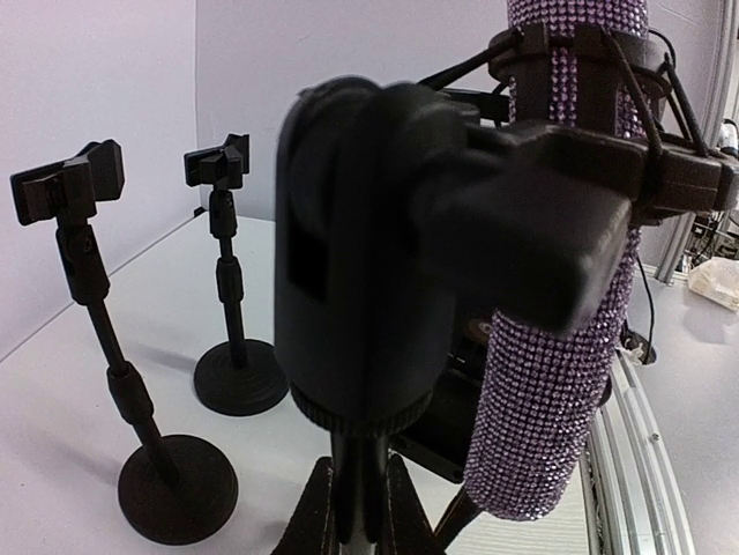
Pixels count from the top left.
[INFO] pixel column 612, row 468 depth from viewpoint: 0.31 metres
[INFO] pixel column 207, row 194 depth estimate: 0.85 metres
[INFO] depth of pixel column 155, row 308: 0.51 metres
